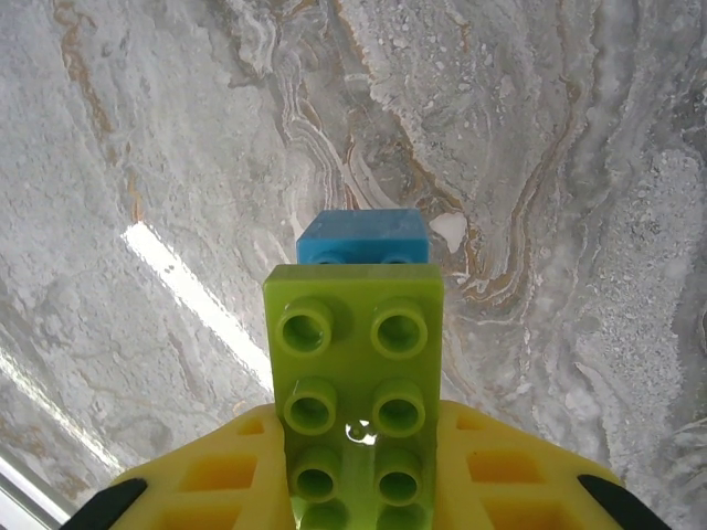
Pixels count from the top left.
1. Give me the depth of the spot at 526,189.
22.6cm.
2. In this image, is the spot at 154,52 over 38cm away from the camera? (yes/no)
No.
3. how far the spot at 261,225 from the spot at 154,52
10.0cm.
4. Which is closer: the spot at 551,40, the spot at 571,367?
The spot at 551,40.
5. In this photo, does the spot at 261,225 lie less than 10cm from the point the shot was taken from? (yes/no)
No.
